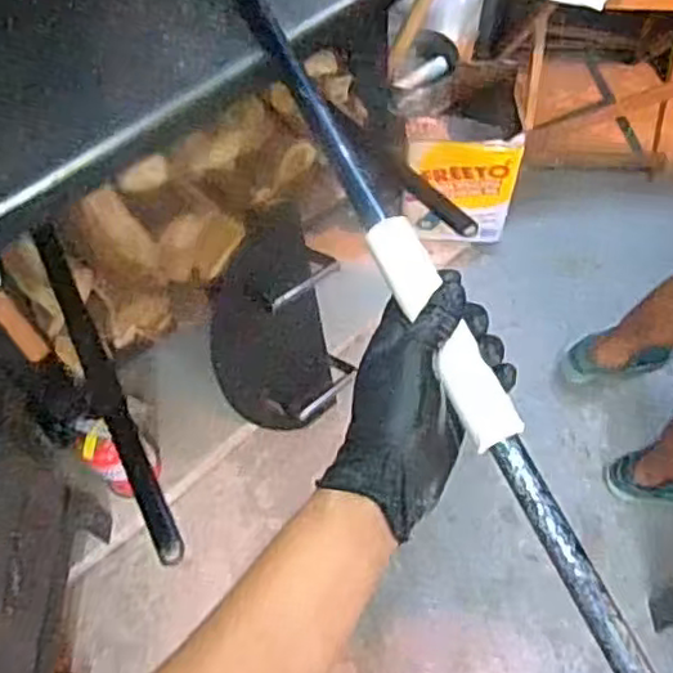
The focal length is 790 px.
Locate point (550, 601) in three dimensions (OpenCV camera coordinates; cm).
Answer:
(39.4, 46.8, 146.7)

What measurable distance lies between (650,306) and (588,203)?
2.345ft

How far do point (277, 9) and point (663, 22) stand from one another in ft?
5.176

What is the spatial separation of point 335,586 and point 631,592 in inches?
48.83

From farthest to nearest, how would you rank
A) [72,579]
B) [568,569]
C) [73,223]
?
[72,579], [73,223], [568,569]

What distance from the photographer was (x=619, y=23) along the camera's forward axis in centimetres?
185.2

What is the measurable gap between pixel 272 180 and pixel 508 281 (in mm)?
715

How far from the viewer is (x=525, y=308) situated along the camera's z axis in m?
1.799

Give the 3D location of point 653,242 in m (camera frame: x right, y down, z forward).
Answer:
(0.802, -0.240, 1.894)

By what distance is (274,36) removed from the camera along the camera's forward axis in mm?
573

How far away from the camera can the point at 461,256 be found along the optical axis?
1.841 metres

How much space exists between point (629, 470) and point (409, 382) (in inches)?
47.69

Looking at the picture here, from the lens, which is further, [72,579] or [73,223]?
[72,579]

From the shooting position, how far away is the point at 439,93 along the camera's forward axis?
138.8 cm

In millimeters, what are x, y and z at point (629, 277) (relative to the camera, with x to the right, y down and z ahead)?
(691, -143, 1777)

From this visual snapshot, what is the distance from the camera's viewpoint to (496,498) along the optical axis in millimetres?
1527

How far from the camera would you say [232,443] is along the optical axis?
1642 millimetres

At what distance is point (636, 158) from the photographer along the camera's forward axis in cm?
192.6

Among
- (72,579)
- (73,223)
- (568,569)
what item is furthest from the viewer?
(72,579)

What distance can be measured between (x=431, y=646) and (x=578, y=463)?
441 millimetres

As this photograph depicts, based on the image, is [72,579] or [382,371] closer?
[382,371]

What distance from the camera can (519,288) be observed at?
1.806 meters
